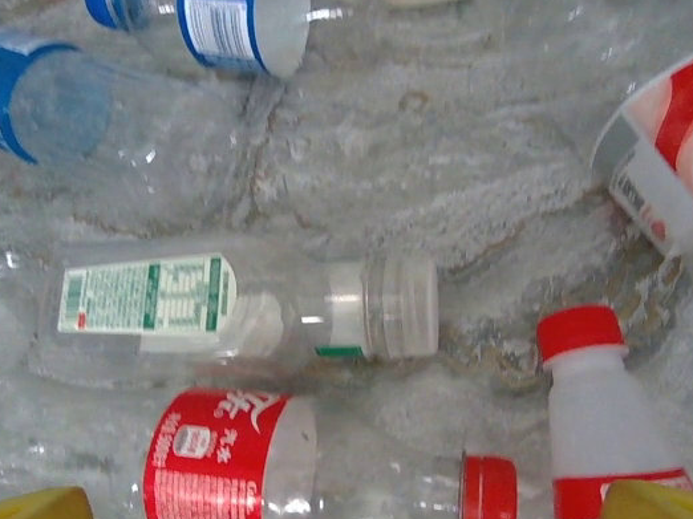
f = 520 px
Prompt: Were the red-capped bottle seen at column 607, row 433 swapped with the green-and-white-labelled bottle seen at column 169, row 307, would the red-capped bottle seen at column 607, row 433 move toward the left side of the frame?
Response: yes

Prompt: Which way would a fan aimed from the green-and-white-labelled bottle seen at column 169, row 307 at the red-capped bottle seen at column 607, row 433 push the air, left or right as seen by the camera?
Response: right

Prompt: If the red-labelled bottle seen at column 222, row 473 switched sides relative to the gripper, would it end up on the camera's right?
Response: yes

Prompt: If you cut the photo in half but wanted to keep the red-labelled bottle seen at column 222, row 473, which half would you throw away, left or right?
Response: right

